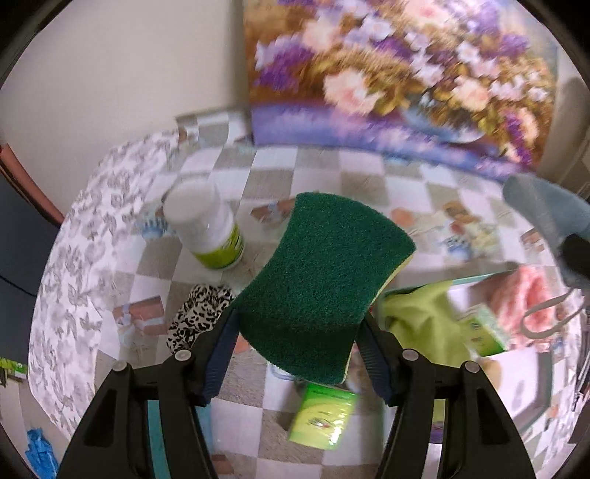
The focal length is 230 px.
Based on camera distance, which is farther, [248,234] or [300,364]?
[248,234]

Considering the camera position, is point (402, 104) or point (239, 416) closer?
point (239, 416)

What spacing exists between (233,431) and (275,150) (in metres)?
0.385

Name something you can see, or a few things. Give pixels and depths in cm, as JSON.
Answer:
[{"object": "checkered counter", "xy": [368, 177], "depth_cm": 29.9}, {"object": "white bottle", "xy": [207, 231], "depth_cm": 18.2}, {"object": "green packet", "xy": [320, 416], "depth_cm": 15.9}, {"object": "leopard-print scrunchie", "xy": [199, 316], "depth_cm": 19.5}]

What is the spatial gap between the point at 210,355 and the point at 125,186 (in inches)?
16.96

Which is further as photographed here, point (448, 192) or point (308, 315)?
point (448, 192)

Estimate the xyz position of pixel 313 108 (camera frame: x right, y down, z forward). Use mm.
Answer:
(29, -214, 284)

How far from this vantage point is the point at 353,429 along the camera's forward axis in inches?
6.59

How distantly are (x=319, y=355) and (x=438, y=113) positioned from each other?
36.8 cm

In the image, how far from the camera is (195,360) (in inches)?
2.85

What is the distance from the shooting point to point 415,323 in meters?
0.189

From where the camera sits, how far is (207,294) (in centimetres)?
21.9

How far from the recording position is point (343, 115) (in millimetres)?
286

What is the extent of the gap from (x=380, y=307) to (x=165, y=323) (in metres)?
0.235

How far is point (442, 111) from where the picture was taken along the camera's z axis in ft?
0.793

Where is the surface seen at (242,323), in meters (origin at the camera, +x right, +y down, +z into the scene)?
(-0.027, 0.037, 0.113)

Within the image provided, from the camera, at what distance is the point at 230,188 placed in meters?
0.307

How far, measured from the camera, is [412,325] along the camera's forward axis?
0.188 metres
